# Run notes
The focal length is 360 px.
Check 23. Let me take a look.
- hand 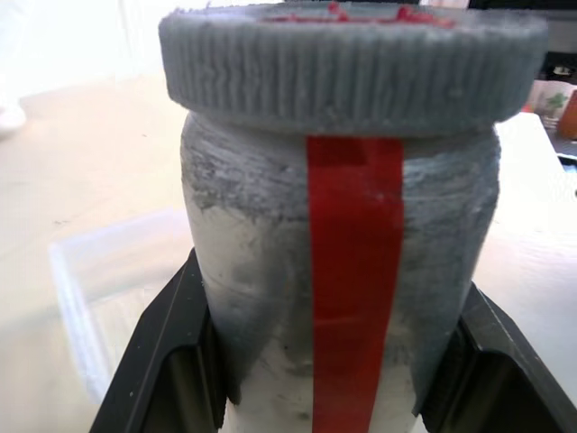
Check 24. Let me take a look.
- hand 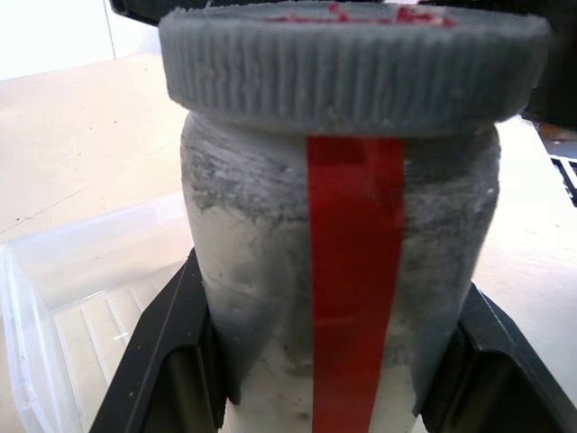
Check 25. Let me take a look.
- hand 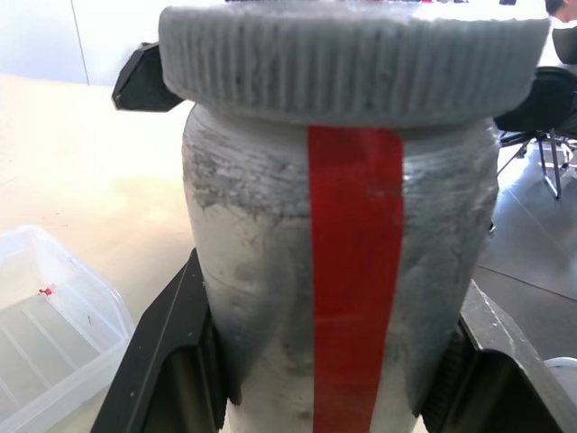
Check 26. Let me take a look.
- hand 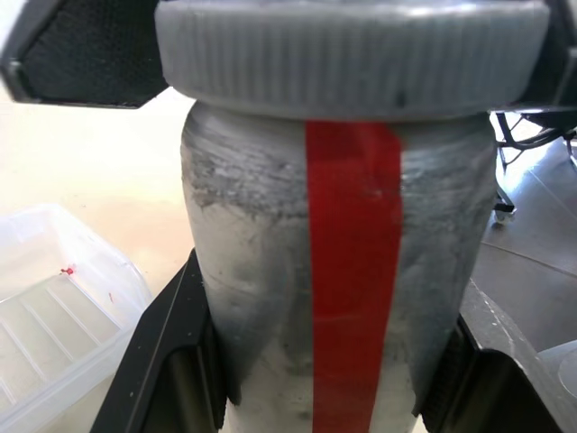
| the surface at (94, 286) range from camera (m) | 0.22 |
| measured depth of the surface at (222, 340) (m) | 0.06 |
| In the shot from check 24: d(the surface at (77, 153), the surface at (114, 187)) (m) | 0.09 |
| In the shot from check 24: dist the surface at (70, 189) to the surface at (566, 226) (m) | 0.44 |
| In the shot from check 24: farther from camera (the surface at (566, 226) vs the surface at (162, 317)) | surface at (566, 226) |
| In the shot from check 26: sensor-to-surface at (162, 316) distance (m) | 0.06 |
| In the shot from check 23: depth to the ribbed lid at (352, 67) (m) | 0.04 |
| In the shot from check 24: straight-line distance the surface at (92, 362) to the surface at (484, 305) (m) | 0.18 |
